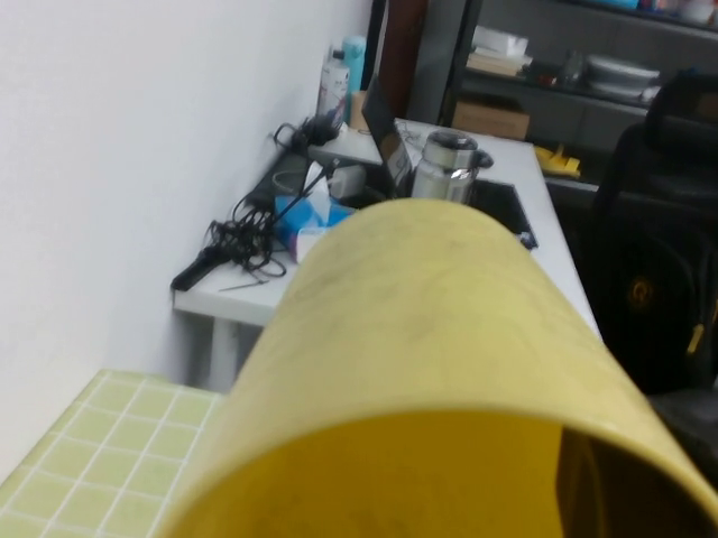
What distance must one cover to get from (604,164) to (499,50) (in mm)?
522

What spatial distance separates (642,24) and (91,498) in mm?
1946

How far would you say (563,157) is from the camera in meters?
2.211

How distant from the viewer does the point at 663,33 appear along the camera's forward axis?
209.3cm

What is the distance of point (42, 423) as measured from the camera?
0.640 m

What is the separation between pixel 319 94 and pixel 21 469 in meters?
1.231

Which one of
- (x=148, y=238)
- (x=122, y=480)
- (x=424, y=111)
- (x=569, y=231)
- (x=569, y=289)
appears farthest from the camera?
(x=424, y=111)

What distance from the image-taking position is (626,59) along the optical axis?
84.39 inches

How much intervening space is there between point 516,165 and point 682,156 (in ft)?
1.268

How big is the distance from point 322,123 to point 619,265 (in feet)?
2.384

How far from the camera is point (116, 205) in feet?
2.290

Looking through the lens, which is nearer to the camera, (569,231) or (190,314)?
(190,314)

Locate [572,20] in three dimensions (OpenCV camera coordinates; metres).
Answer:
(0.648, -0.783, 2.113)

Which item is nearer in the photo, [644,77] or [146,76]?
[146,76]

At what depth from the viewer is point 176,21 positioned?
751mm

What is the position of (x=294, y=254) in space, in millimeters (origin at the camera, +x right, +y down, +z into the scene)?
(-99, -30, 1009)

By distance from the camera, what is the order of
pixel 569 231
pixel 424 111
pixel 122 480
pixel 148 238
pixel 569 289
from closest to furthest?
pixel 122 480, pixel 148 238, pixel 569 289, pixel 569 231, pixel 424 111

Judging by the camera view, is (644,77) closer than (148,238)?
No

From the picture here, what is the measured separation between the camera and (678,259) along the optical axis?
114.5 centimetres

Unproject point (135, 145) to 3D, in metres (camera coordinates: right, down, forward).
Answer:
(-0.234, -0.135, 0.710)

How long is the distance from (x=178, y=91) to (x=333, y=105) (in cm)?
90.4

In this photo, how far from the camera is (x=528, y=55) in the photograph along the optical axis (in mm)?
2166

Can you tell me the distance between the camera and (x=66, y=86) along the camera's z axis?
565 millimetres
